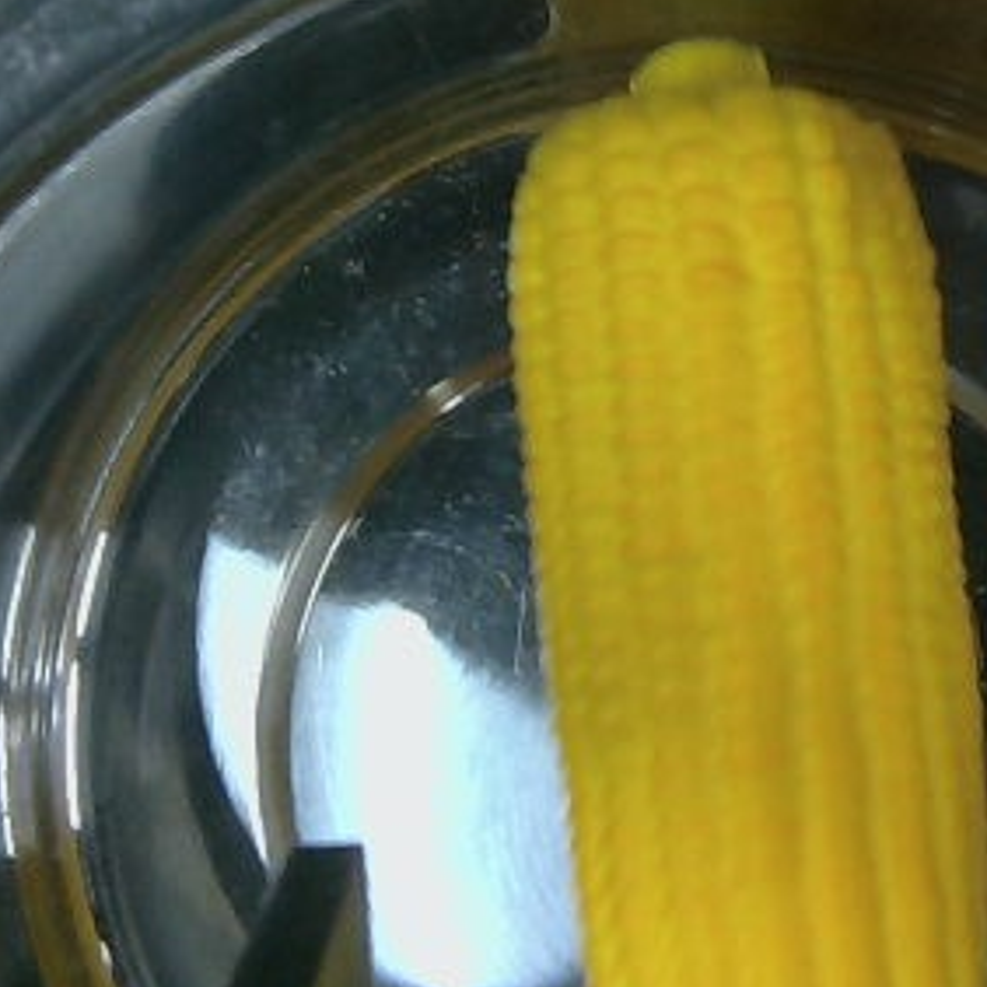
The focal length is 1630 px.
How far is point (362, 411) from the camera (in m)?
0.24
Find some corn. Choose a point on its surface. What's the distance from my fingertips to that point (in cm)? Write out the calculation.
Where the fingertips would meet: pixel (727, 912), depth ≈ 16.0 cm
Corn: pixel (726, 306), depth ≈ 19.3 cm
Ahead = object depth - fingertip depth = 19.3 - 16.0 = 3.3 cm
Right of the fingertips ≈ 0.2 cm
Down from the fingertips ≈ -6.0 cm
Distance = √(ahead² + right² + down²) = √(3.3² + 0.2² + (-6.0)²) = 6.9 cm
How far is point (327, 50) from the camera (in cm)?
19.1
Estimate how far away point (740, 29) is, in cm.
20.3
